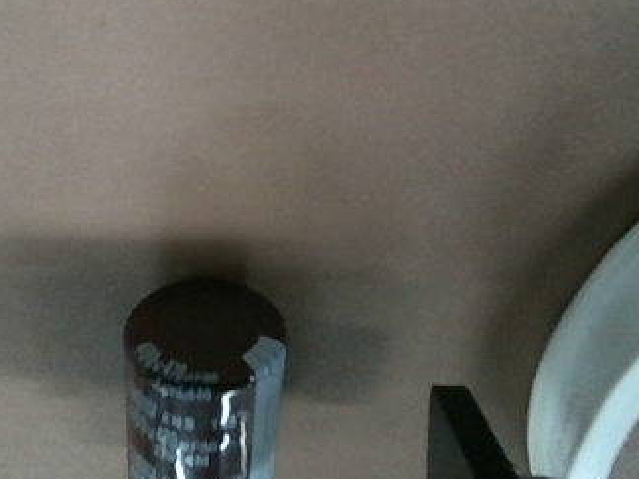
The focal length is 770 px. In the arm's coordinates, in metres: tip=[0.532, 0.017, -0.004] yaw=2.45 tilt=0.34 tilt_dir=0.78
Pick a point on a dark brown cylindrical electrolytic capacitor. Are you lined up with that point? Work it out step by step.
Dark brown cylindrical electrolytic capacitor: at (200, 444)
Spot straight below the gripper: (202, 427)
Error right in the image ~ 0.002 m
Error up in the image ~ 0.019 m, after correcting for the viewing angle (in raw pixels, the point is below the landing spot)
Image right, in the arm's axes = (cos(yaw), sin(yaw)) = (cos(2.45), sin(2.45)) = (-0.770, 0.638)
Image up, in the arm's axes = (-sin(yaw), cos(yaw)) = (-0.638, -0.770)
Move = error right * image right + error up * image up = 0.002 * (-0.770, 0.638) + 0.019 * (-0.638, -0.770) = (-0.014, -0.013) m
New position = tip + move = (0.532, 0.017) + (-0.014, -0.013) = (0.518, 0.004) m
Distance to move = sqrt((-0.014)**2 + (-0.013)**2) = 0.019 m
Lined up (within 0.02 m)? 0.019 < 0.02, so yes
